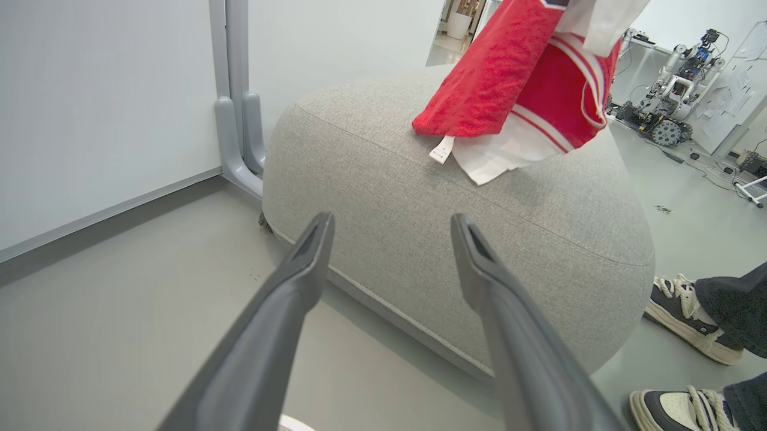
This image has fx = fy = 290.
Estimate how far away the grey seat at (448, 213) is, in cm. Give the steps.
Real span ~ 52.0 cm
Opposite edges: (269, 139), (648, 297)
Apparent span = sqrt((648 - 269)**2 + (297 - 139)**2) = 411 px
Depth = focal length * real span / apparent span = 290 * 52.0 / 411 = 36.7 cm
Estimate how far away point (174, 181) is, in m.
0.582
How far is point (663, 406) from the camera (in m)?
0.466
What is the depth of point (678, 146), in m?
2.615
